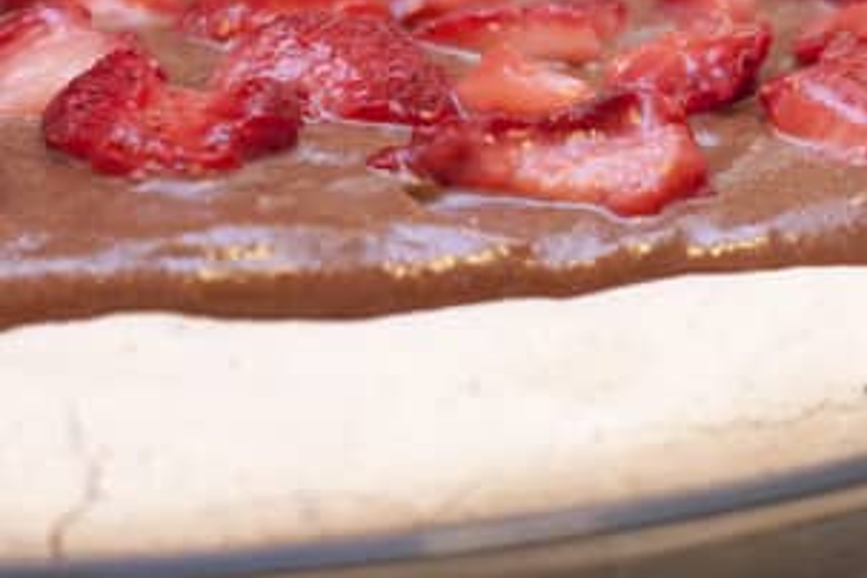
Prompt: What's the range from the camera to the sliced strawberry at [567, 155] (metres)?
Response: 0.330m, roughly.

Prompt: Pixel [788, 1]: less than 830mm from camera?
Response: Yes

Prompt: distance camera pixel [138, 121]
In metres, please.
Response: Depth: 0.331m.

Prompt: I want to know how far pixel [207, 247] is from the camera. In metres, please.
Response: It's about 0.320m away.

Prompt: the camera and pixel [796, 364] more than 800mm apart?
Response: No

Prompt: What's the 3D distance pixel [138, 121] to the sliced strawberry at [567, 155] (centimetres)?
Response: Best guess: 4.5cm.

